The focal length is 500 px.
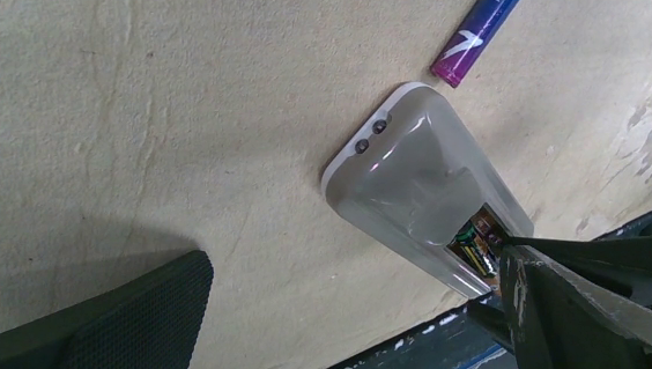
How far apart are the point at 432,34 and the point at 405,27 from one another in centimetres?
1.2

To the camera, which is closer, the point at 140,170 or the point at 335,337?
the point at 140,170

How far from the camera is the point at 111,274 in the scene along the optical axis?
142mm

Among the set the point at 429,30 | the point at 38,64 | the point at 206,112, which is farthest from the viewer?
the point at 429,30

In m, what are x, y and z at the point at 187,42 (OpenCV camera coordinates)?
(-0.031, -0.032, 0.116)

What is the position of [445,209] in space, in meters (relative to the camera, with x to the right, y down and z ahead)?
(0.042, 0.009, 0.171)

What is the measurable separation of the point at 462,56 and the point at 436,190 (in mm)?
45

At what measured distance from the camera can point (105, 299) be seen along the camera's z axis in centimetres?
10.6

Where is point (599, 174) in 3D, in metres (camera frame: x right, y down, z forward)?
(0.165, -0.006, 0.282)

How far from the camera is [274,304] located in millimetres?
186

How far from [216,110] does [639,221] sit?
0.376 meters

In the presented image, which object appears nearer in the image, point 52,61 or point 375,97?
point 52,61

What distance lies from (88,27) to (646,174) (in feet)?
1.160

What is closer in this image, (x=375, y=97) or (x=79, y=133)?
(x=79, y=133)

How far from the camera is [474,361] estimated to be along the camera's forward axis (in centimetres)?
32.0

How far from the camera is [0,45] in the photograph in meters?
0.100

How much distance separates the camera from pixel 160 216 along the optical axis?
139mm

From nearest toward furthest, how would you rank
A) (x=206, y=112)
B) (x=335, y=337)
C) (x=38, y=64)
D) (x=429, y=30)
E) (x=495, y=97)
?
(x=38, y=64)
(x=206, y=112)
(x=429, y=30)
(x=495, y=97)
(x=335, y=337)

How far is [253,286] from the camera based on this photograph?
6.87 inches

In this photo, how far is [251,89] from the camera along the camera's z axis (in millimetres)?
131

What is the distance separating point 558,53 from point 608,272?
0.299 ft

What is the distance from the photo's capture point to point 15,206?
118 mm
